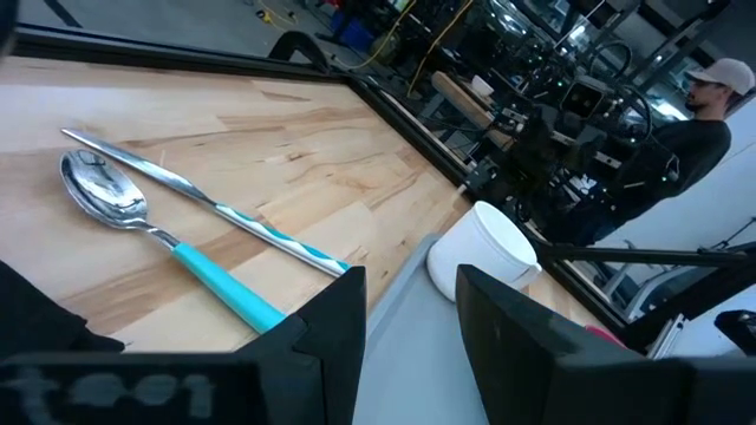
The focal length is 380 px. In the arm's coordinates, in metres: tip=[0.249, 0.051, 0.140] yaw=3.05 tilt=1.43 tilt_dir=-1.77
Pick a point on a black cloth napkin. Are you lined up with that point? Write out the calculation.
Black cloth napkin: at (40, 328)
Spot straight below the gripper: below the picture
Offset right in the picture ≈ -0.094 m
Offset up in the picture ≈ 0.035 m
Picture right, in the arm's axes = (cos(yaw), sin(yaw)) = (cos(3.05), sin(3.05)) = (-0.996, 0.091)
Picture up, in the arm's axes = (-sin(yaw), cos(yaw)) = (-0.091, -0.996)
Move = offset right × picture right + offset up × picture up = -0.094 × (-0.996, 0.091) + 0.035 × (-0.091, -0.996) = (0.090, -0.043) m
New position = tip + move = (0.249, 0.051) + (0.090, -0.043) = (0.339, 0.008) m
Distance to move = √(0.090² + (-0.043)²) = 0.100 m
Lined up (within 0.02 m)? 0.100 ≥ 0.02, so no
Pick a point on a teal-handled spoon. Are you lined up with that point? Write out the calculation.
Teal-handled spoon: at (106, 194)
Spot straight below the gripper: below the picture
Offset right in the picture ≈ -0.120 m
Offset up in the picture ≈ 0.119 m
Picture right, in the arm's axes = (cos(yaw), sin(yaw)) = (cos(3.05), sin(3.05)) = (-0.996, 0.091)
Picture up, in the arm's axes = (-sin(yaw), cos(yaw)) = (-0.091, -0.996)
Move = offset right × picture right + offset up × picture up = -0.120 × (-0.996, 0.091) + 0.119 × (-0.091, -0.996) = (0.109, -0.129) m
New position = tip + move = (0.249, 0.051) + (0.109, -0.129) = (0.358, -0.078) m
Distance to move = √(0.109² + (-0.129)²) = 0.169 m
Lined up (within 0.02 m)? 0.169 ≥ 0.02, so no
